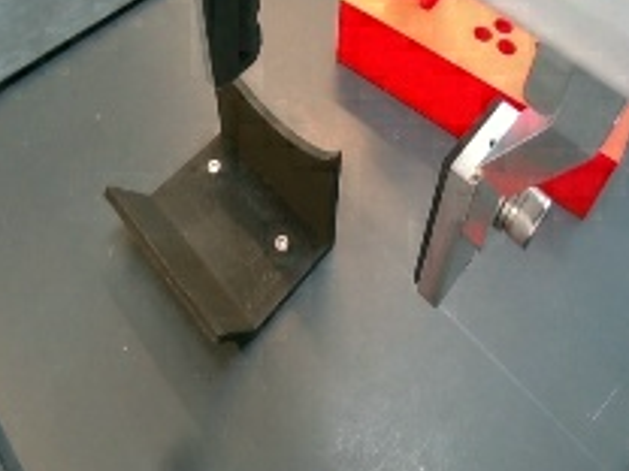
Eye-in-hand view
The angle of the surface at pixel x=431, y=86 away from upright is 2 degrees.
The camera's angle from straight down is 35 degrees.
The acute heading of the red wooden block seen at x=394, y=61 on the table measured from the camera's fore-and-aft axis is 58 degrees.
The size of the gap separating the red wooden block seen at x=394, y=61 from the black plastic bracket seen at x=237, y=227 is 116 millimetres.
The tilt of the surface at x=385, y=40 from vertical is 0 degrees.
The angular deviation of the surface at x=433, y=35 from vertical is 90 degrees.
